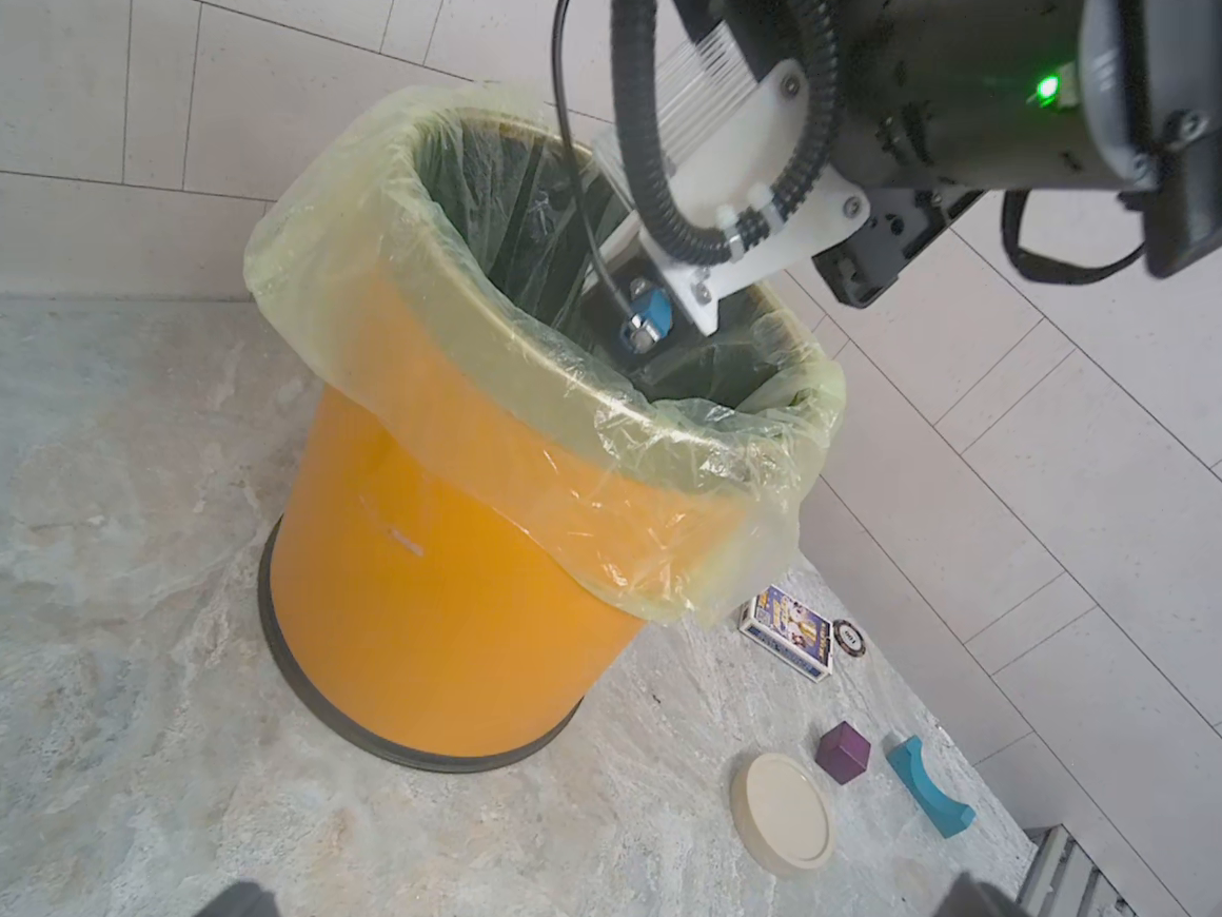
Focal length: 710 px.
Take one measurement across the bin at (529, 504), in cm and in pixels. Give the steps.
True size ≈ 24.6 cm
Opposite edges: (249, 243), (672, 619)
Size in the image = √((672 - 249)² + (619 - 243)²) = 566 px
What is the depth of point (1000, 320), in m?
0.65
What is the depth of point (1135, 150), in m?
0.16
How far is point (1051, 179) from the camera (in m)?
0.17
